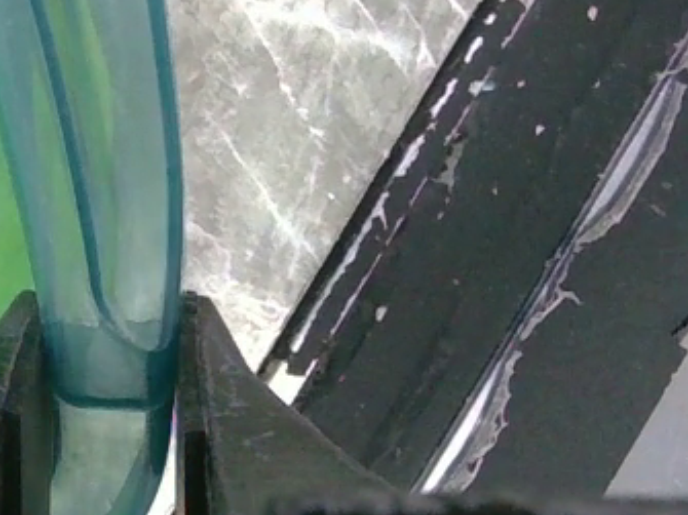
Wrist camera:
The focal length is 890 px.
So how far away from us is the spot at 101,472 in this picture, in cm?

Close to 12.5 cm.

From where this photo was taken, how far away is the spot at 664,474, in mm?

326 mm from the camera.

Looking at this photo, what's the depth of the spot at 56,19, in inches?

The spot at 56,19 sits about 3.8 in away.

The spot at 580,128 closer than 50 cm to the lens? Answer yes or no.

Yes

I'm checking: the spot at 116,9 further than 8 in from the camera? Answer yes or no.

No

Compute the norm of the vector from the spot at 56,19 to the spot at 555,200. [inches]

Roughly 9.1 in.

